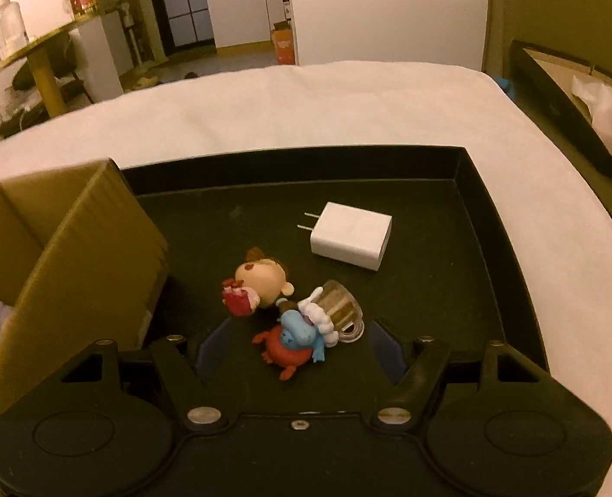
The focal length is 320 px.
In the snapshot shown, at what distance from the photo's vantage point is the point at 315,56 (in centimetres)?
127.8

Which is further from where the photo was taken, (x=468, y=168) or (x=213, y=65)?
(x=213, y=65)

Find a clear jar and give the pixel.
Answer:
(5, 29)

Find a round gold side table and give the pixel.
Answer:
(23, 53)

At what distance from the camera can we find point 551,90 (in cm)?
35.1

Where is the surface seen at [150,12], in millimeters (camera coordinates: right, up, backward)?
(-1479, 2263, -2205)

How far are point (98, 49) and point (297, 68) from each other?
154.4 cm

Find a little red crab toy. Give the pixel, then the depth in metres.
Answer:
[287, 351], 0.159 metres

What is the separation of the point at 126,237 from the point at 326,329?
115 mm

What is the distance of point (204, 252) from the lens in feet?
0.727

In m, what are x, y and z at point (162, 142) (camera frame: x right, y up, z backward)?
(-0.182, 0.135, -0.367)

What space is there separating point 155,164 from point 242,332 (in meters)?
0.169

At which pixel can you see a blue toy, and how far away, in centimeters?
(300, 332), 15.4 centimeters

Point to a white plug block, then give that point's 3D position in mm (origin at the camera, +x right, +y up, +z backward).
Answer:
[352, 241], at (28, 4, -192)

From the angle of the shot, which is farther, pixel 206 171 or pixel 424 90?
pixel 424 90

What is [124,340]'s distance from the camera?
14.6 centimetres

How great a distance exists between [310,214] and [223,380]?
132 millimetres

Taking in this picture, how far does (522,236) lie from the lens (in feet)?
0.690

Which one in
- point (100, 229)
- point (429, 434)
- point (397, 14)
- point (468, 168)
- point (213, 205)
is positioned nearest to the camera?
point (429, 434)

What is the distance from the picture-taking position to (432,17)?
1072 millimetres

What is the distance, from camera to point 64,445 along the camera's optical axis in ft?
0.123

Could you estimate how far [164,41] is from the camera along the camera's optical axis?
249.2cm

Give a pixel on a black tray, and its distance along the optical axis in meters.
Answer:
(503,237), 0.174 meters
